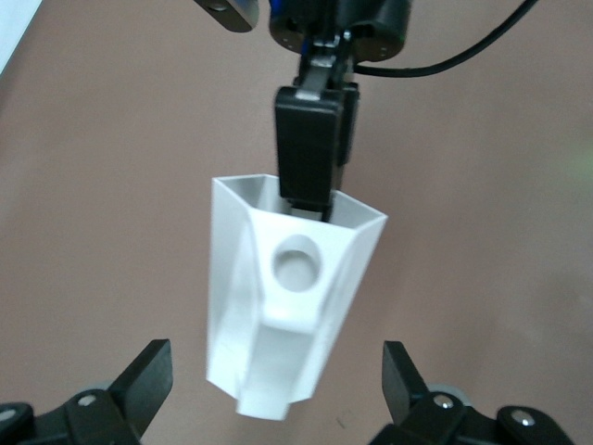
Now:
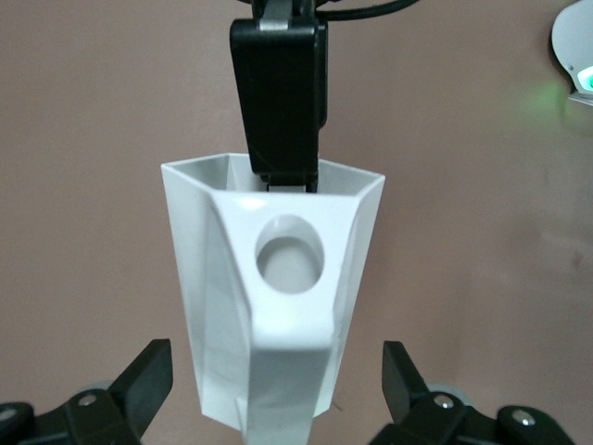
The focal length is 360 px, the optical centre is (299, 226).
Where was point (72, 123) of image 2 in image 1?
[149, 116]
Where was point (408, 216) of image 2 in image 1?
[442, 254]
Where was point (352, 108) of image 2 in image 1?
[406, 141]
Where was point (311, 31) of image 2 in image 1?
moved
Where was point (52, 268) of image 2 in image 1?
[109, 242]
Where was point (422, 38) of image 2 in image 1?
[489, 83]
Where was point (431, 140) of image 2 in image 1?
[479, 184]
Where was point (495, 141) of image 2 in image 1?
[545, 195]
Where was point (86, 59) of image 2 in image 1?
[172, 61]
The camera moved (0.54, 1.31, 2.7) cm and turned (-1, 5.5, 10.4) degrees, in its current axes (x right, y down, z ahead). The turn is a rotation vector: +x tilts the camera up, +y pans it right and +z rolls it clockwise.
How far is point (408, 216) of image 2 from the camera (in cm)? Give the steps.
In image 1: (442, 254)
Lens distortion: small
Without the rotation = (442, 254) rotated by (1, -5.5, -10.4) degrees = (405, 225)
Parallax in y = 225 − 216 = 9 px, too small to triangulate
Depth by eye ≈ 54.8 cm
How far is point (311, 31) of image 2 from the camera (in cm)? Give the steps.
In image 1: it moved, so can't triangulate
Depth by eye ≈ 15.3 cm
